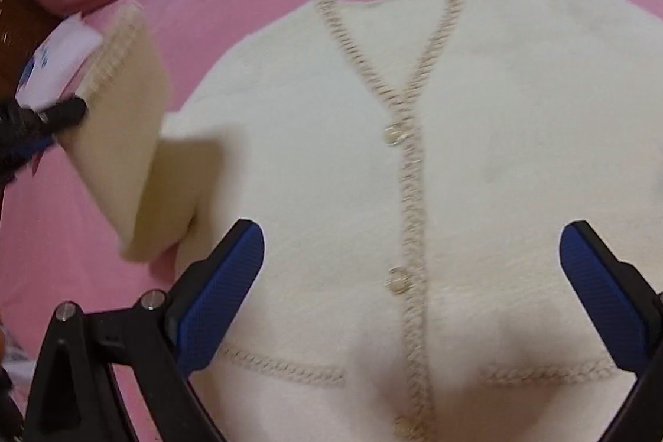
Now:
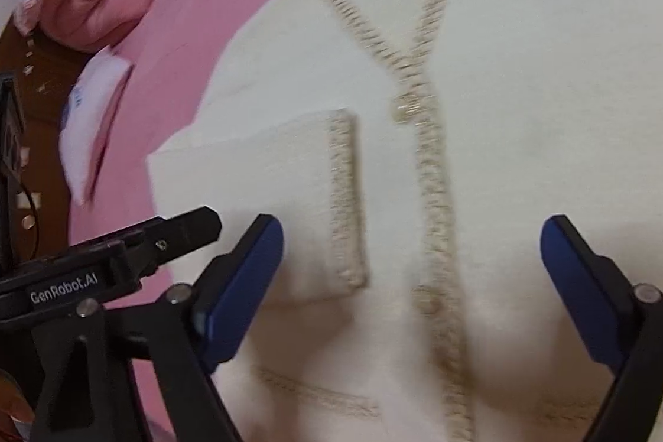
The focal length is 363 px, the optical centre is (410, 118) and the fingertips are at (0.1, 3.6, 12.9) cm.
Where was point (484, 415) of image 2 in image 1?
[440, 378]
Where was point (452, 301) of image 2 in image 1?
[420, 282]
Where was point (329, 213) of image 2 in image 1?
[315, 206]
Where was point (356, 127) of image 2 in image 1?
[349, 142]
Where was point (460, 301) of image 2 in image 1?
[425, 282]
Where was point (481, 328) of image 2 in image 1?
[441, 304]
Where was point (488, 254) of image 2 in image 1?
[451, 248]
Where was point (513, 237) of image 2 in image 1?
[472, 237]
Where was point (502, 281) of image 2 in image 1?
[461, 269]
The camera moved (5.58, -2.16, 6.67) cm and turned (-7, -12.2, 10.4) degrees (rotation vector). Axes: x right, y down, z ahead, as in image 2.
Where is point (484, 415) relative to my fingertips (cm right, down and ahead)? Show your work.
In image 1: (440, 378)
Lens distortion: too large to triangulate
Depth by eye ≈ 15.6 cm
Right of the camera ≈ 4.3 cm
Down from the camera ≈ 17.4 cm
From the fingertips = (right, down, depth) − fingertips = (4.3, 17.4, 15.6) − (0.1, 3.6, 12.9) = (4.2, 13.8, 2.7) cm
If I closed now, would that point be between the fingertips? no
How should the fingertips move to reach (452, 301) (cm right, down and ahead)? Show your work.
In image 1: (420, 282)
Lens distortion: large, but it has little effect on this depth
Without the rotation = (420, 282) rotated by (7, 12.2, -10.4) degrees = (522, 225)
Disparity in y = 225 − 301 = -76 px
Pixels from centre = 225 − 118 = 107 px
Depth = (focal length × move down − pixels from centre × move ahead) ÷ disparity = (363 × (-2.16) − 107 × 6.67) ÷ (-76) = (-784.08 − 713.69) ÷ (-76) = -1497.77 ÷ (-76) = 19.7 cm
Right of the camera ≈ 2.6 cm
Down from the camera ≈ 11.0 cm
From the fingertips = (right, down, depth) − fingertips = (2.6, 11.0, 19.7) − (0.1, 3.6, 12.9) = (2.5, 7.4, 6.8) cm
If I closed now, would that point be between the fingertips? no
